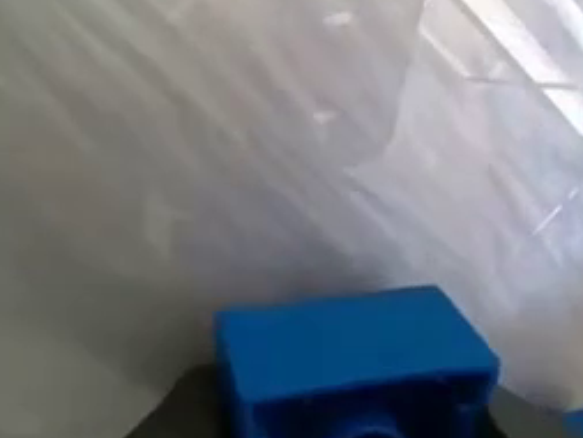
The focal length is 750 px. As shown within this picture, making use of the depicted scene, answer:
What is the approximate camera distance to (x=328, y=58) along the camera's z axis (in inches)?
3.63

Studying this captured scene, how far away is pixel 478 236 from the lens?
4.36 inches

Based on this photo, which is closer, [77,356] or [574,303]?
[77,356]

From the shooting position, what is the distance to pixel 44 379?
0.10m

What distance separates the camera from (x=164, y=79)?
87 millimetres

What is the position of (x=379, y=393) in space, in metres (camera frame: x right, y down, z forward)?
(0.011, 0.023, 0.097)

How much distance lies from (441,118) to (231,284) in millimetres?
35

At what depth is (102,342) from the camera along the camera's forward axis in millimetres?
99

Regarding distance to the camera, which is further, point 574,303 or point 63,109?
point 574,303

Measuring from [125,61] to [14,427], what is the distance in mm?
53

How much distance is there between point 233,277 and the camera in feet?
0.33

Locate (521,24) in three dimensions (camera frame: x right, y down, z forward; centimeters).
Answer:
(2.9, -2.4, 9.8)

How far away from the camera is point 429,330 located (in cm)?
9.8

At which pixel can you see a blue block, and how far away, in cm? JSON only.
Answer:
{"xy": [353, 425], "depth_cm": 9.3}

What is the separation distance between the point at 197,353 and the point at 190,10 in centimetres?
4.6

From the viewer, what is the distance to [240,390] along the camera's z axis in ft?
0.29
